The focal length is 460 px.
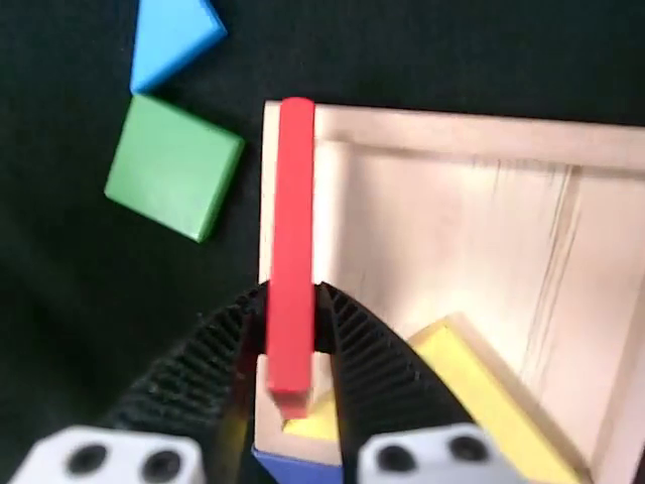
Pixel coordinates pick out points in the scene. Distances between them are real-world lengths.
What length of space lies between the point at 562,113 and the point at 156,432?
12.6cm

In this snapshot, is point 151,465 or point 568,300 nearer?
point 151,465

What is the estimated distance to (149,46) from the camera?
0.136 metres

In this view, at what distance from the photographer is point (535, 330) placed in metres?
0.142

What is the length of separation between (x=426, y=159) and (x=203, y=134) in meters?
0.068

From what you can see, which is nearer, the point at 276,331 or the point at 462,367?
the point at 276,331

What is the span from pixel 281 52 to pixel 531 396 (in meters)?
0.132

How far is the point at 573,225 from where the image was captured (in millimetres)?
132

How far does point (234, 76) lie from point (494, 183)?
84 mm

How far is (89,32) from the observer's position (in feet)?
0.474

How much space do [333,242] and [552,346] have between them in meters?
0.075

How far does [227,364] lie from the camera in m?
0.097

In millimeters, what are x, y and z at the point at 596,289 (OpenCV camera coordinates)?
(82, 16, 135)

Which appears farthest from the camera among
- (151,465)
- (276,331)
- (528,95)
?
(528,95)

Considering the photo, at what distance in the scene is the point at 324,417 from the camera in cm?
16.0

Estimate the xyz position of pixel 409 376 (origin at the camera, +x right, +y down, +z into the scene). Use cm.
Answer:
(1.9, 2.9, 9.5)

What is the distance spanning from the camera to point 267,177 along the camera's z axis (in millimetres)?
143

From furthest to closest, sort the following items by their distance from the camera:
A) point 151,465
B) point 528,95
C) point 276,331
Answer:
point 528,95 > point 276,331 > point 151,465

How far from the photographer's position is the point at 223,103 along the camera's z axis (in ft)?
0.469

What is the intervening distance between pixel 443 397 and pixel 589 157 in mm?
80

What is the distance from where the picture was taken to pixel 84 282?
0.170m

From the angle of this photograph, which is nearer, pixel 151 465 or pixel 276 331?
pixel 151 465

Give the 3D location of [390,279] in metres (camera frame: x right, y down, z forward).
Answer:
(0.024, 0.014, 0.146)
